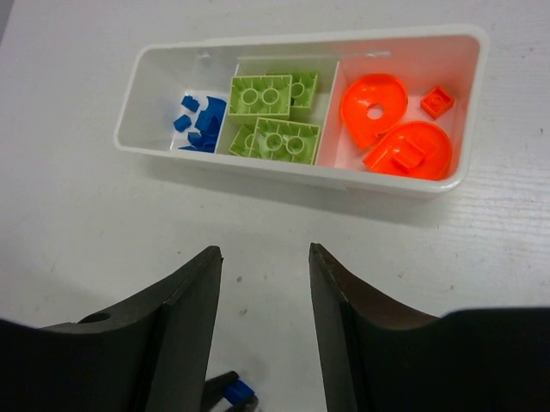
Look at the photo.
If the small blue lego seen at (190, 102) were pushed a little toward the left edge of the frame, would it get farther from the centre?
Yes.
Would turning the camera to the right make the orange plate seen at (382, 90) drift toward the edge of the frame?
No.
